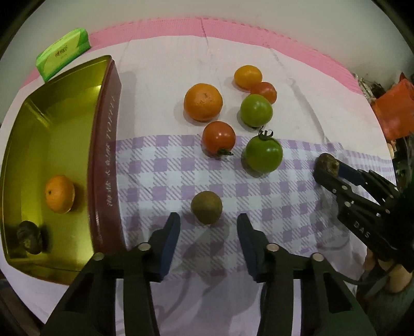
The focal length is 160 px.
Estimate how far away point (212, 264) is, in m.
0.124
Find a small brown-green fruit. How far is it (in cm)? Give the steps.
Pixel: (206, 203)
Edges: (195, 195), (219, 218)
Apparent span = √((219 − 195)² + (218 − 195)²) = 33 px
Actual span ≈ 2.7 cm
Depth = focal length × actual span ÷ apparent span = 160 × 2.7 ÷ 33 = 13.1 cm
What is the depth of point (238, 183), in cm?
15.0
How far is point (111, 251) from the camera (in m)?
0.089
